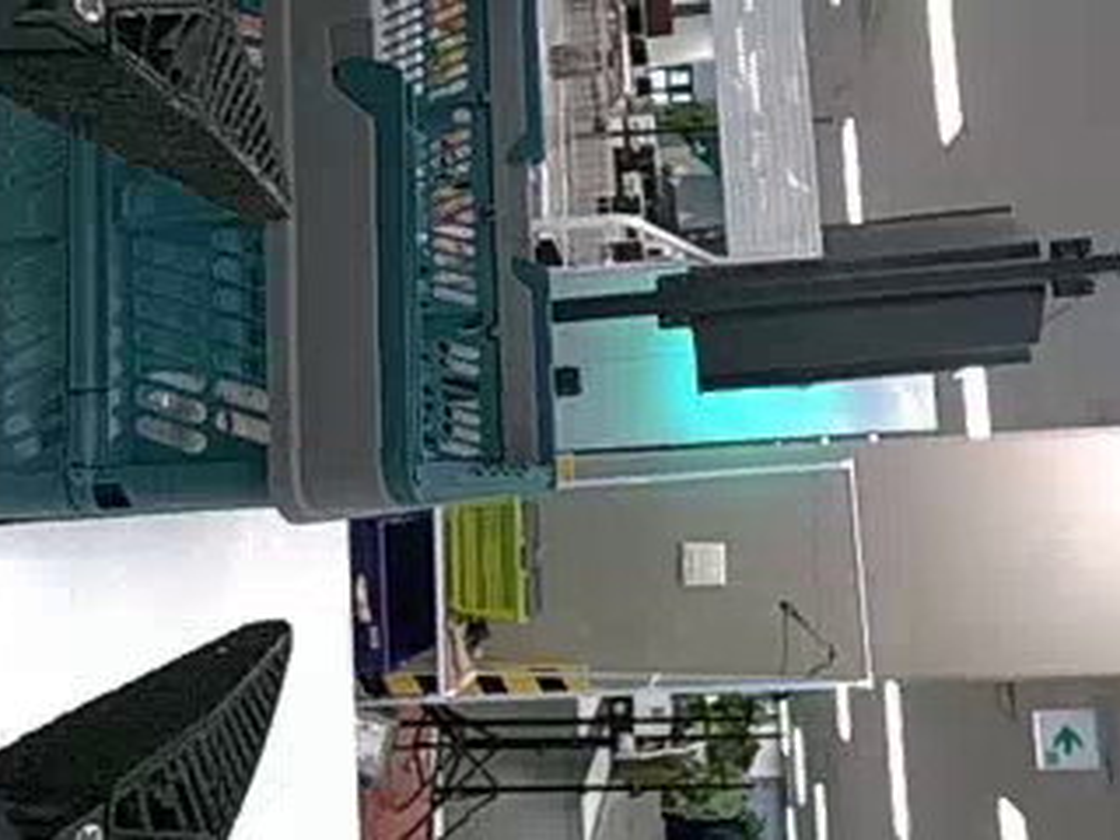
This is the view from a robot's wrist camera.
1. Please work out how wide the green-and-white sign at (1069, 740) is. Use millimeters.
257mm
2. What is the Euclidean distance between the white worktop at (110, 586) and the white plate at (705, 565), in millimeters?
1938mm
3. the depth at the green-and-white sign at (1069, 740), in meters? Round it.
2.94m
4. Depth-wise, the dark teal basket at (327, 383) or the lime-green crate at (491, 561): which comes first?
the dark teal basket
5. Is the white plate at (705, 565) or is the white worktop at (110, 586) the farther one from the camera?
the white plate
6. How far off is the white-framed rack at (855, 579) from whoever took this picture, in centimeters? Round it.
216cm
